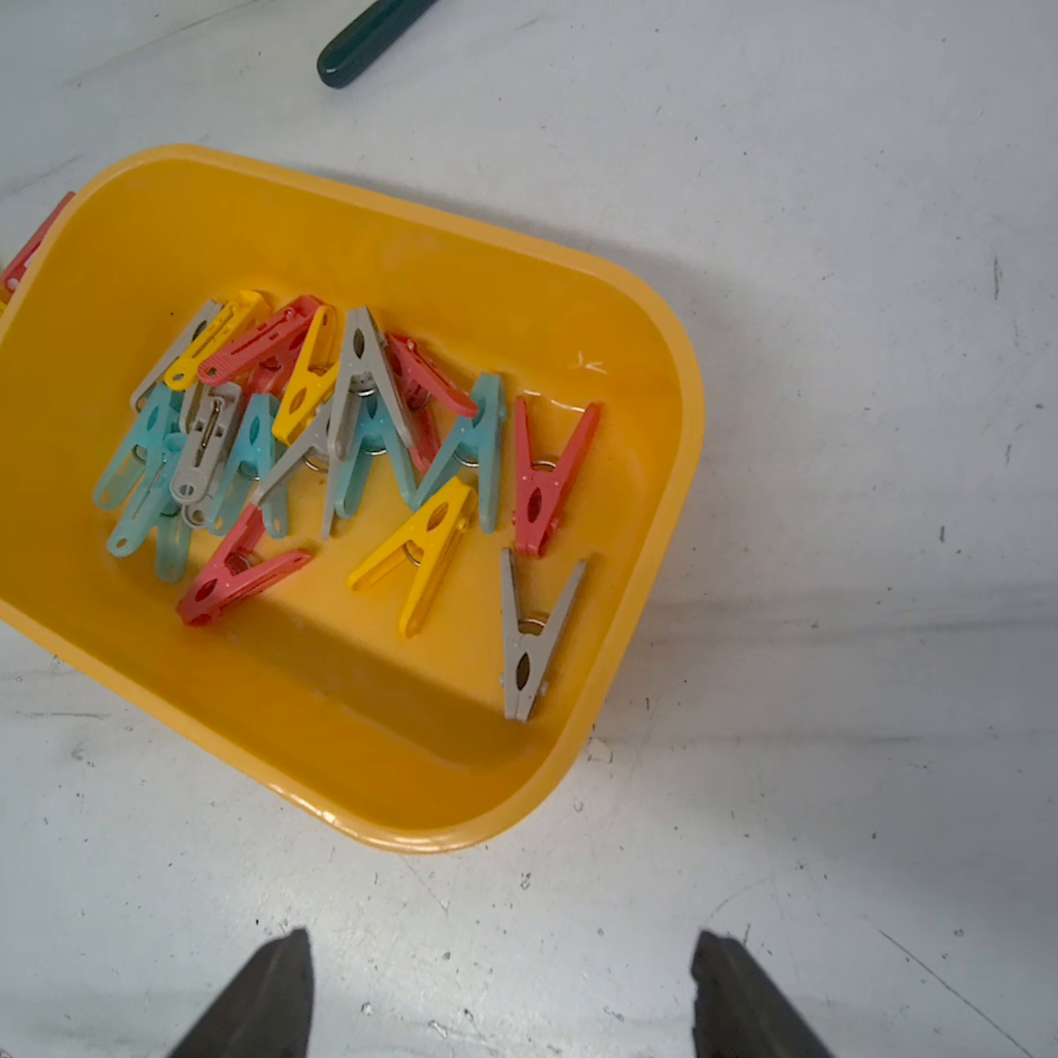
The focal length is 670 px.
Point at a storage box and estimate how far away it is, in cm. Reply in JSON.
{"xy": [357, 710], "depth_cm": 24.9}
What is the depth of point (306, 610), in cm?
26.3
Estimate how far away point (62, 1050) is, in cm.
25.7
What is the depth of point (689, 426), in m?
0.175
